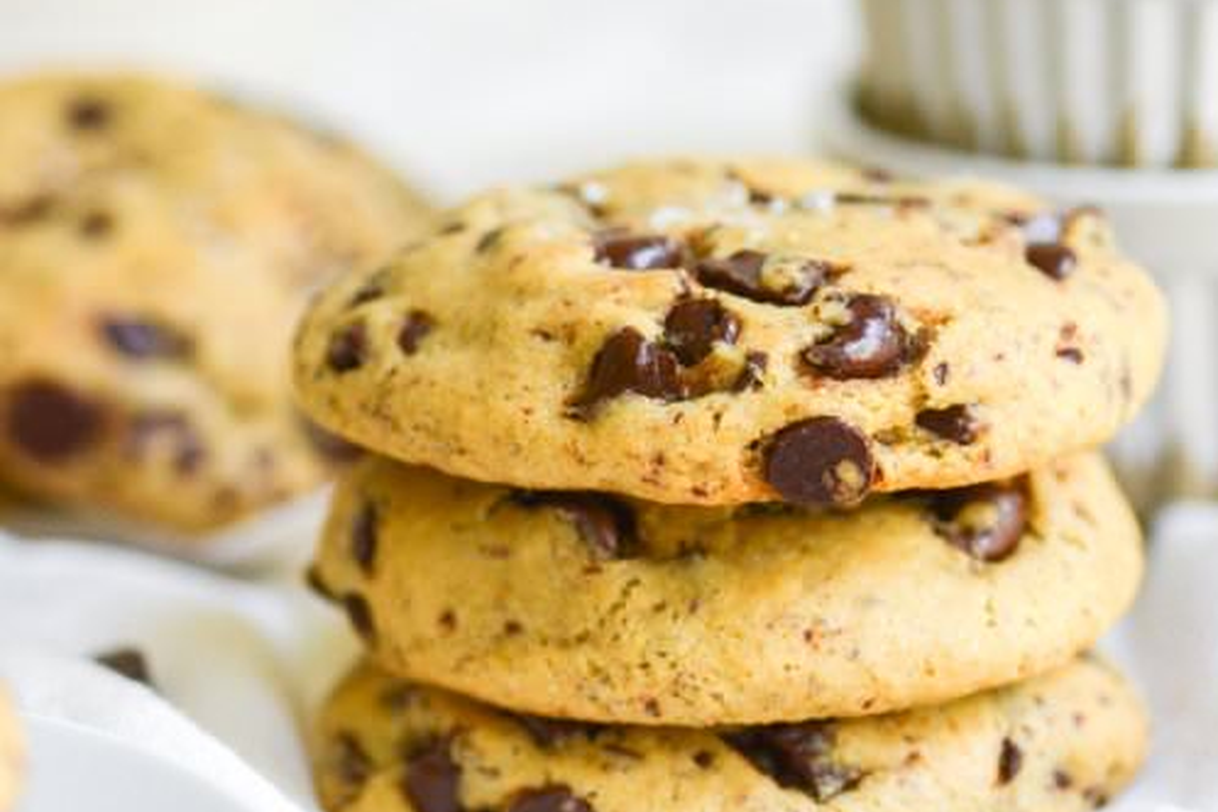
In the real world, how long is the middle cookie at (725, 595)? ~6.9 centimeters
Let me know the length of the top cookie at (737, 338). ~7.3 centimeters
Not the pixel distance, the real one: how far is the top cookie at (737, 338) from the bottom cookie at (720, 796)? ~4.0 centimeters
